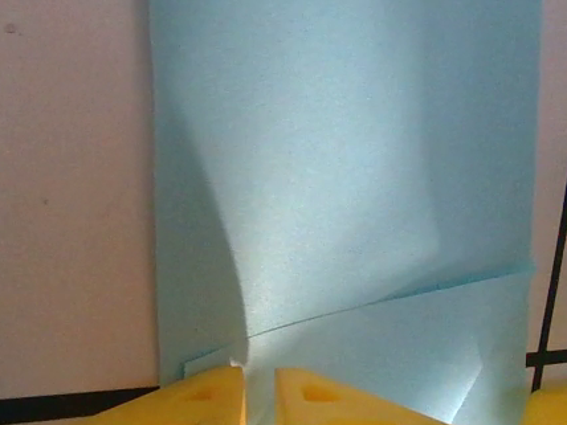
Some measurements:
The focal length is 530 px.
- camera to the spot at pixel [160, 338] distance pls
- Looks like 8.5 centimetres.
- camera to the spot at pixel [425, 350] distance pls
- Looks like 12.1 centimetres.
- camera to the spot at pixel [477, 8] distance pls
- Looks like 11.5 centimetres.
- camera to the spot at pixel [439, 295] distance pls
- Looks like 12.1 centimetres.
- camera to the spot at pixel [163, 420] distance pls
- Looks like 7.1 centimetres.
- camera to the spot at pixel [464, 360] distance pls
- Looks like 12.9 centimetres.
